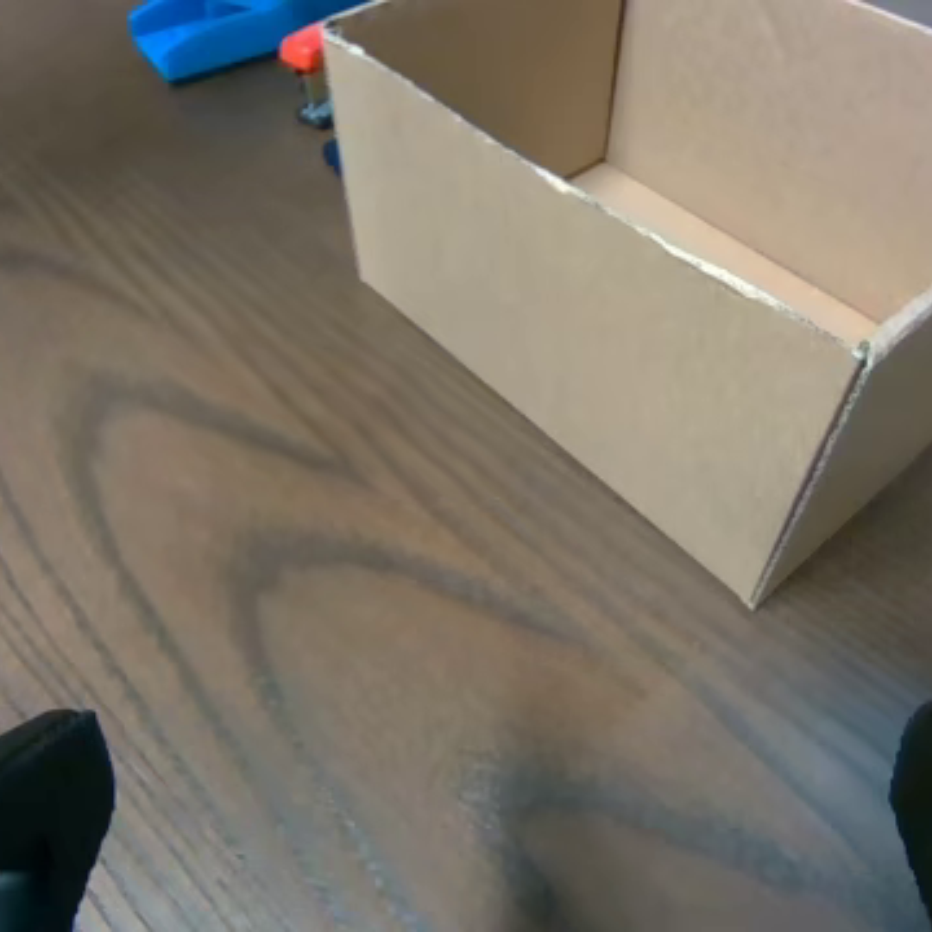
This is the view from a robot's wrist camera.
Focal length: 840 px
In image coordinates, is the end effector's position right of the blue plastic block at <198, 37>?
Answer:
yes
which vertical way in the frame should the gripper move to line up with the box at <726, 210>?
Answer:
up
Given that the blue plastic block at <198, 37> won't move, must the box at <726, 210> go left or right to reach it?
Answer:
left
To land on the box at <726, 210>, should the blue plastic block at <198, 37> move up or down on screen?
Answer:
down
